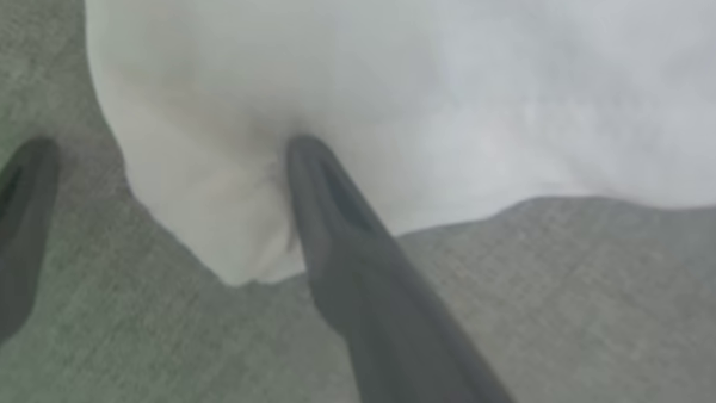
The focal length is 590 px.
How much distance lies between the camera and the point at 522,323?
0.437 feet

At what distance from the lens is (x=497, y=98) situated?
11.2 cm

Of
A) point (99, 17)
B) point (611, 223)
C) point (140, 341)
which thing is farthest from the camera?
point (611, 223)

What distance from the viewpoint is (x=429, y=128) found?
110 mm

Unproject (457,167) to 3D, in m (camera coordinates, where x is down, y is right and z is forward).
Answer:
(-0.007, 0.017, 0.114)

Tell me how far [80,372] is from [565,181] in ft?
0.318

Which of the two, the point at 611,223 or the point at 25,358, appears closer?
the point at 25,358

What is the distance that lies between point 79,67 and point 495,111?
0.074m

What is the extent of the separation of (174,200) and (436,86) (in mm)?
50

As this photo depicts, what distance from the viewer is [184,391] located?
11.1 cm

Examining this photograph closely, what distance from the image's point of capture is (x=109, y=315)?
101mm

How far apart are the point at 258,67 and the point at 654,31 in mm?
72

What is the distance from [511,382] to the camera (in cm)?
13.8

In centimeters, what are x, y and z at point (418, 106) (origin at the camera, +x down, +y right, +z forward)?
(-1.7, 1.0, 10.7)

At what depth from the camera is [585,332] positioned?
141 millimetres

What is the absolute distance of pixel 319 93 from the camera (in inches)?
3.96

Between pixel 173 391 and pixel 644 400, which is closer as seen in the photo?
pixel 173 391

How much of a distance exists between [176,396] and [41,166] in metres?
0.053

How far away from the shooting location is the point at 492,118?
0.113 metres

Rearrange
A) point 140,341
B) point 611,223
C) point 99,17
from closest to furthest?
point 99,17 < point 140,341 < point 611,223

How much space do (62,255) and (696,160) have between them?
0.122 m

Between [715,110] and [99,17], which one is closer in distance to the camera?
[99,17]

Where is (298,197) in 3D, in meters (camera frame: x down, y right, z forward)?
(-0.001, -0.009, 0.095)
